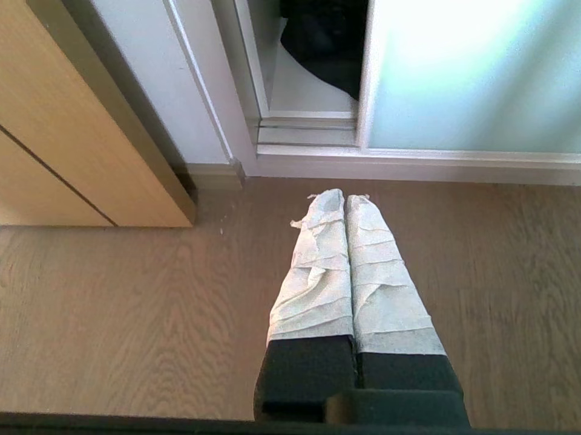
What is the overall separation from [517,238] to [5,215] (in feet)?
3.215

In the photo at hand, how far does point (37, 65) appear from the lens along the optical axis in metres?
0.398

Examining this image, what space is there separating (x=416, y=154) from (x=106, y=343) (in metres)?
0.680

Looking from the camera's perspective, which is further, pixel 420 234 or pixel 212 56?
pixel 420 234

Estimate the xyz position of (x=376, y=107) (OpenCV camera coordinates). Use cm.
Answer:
(14.3, -18.3, 64.9)

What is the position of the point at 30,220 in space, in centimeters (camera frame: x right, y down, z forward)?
(-50.7, 0.7, 77.6)

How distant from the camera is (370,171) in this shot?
79.5 centimetres

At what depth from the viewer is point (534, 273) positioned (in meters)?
0.701

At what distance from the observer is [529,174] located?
755mm

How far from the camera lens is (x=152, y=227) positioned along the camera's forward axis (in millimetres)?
811

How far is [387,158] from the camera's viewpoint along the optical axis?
0.757 m

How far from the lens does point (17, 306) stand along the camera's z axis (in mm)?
771

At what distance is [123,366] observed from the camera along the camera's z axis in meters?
0.704

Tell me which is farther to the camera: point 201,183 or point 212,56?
point 201,183

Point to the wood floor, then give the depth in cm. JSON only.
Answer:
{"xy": [65, 326], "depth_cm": 74.4}

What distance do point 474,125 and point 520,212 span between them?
0.726 ft

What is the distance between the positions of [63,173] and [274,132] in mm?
386
